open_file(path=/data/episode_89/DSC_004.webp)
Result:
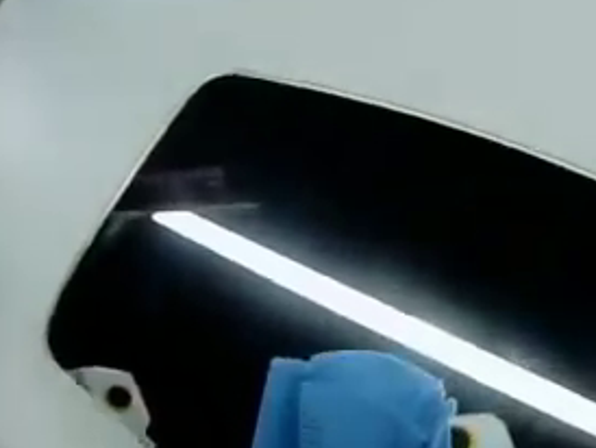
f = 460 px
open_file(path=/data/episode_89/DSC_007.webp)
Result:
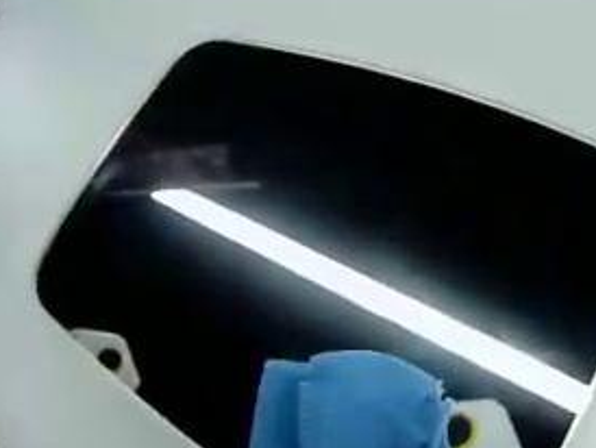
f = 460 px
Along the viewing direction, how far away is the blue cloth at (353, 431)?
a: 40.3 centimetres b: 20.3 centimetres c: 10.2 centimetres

c

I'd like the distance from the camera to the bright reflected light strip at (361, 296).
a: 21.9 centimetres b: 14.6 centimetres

b

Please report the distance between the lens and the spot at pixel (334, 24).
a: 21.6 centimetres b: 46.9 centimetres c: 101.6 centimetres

a

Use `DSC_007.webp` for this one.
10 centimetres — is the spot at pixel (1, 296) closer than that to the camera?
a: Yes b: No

b

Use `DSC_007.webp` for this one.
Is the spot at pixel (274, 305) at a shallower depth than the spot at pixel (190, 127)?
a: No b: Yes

b

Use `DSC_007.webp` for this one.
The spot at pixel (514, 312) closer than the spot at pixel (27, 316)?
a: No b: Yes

b

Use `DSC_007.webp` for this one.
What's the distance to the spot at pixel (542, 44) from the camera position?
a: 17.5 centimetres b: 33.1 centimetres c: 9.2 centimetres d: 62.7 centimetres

a

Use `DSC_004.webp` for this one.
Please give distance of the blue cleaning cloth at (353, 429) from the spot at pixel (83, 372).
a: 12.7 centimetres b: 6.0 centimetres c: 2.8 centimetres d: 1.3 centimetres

a

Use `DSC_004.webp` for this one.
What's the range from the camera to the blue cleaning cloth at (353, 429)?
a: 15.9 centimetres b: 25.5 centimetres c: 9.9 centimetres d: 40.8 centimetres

c

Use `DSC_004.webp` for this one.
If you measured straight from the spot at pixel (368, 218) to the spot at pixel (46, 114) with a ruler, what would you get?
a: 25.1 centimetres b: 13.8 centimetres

a

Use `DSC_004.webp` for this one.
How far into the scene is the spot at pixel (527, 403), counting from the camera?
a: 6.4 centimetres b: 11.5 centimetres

b

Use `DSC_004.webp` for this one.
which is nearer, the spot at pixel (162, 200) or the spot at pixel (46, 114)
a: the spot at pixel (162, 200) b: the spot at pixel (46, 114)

a

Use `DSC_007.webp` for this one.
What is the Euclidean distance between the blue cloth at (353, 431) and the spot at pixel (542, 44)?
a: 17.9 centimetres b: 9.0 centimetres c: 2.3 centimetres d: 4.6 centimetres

a

